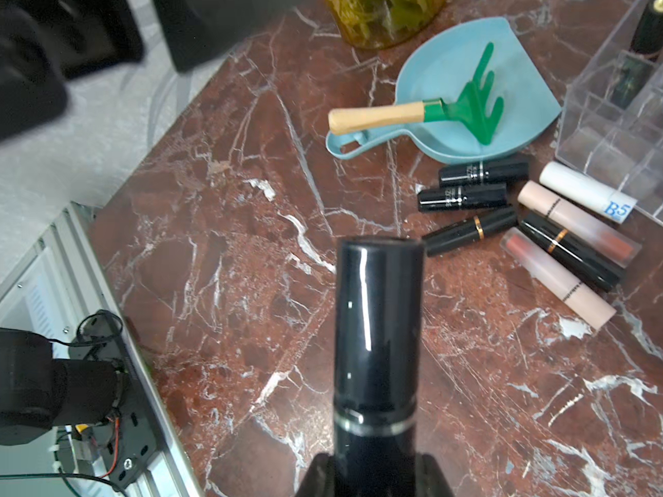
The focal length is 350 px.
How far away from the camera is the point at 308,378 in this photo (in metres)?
0.325

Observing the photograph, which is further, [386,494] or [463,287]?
[463,287]

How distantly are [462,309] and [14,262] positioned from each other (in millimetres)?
697

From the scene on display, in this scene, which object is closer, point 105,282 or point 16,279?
point 105,282

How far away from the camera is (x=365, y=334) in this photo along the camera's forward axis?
0.236 ft

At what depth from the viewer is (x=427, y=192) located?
0.307m

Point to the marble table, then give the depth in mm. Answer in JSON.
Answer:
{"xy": [583, 440], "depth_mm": 216}

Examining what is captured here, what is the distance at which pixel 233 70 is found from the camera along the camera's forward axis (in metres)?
0.525

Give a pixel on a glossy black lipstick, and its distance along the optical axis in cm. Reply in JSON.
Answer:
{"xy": [377, 333], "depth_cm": 7.1}

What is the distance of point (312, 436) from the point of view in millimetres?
307

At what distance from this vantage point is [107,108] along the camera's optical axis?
565 mm

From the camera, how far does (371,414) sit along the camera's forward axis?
7.3cm

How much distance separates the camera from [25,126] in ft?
0.283

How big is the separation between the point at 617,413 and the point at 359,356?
251mm

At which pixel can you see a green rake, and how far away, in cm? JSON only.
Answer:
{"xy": [471, 98], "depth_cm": 32.3}

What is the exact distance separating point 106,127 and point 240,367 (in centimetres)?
43.0

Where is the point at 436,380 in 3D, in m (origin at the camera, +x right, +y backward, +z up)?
(0.088, -0.272, -0.102)

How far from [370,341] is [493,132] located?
300 millimetres

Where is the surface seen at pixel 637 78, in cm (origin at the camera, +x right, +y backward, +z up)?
(22.2, -23.3, 11.5)

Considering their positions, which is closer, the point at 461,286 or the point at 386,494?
the point at 386,494
